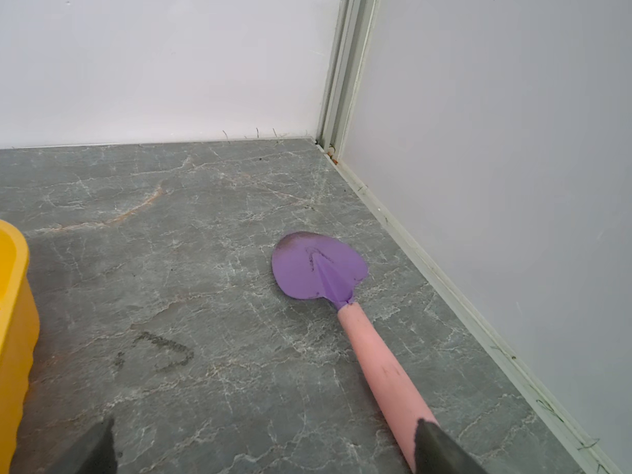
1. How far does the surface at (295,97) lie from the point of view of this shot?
approximately 51.3 centimeters
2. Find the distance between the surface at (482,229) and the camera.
approximately 33.9 centimeters
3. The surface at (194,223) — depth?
approximately 31.7 centimeters
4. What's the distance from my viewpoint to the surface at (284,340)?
approximately 24.3 centimeters
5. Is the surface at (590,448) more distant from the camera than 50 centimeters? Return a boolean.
false
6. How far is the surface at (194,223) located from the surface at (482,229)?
approximately 26.4 centimeters
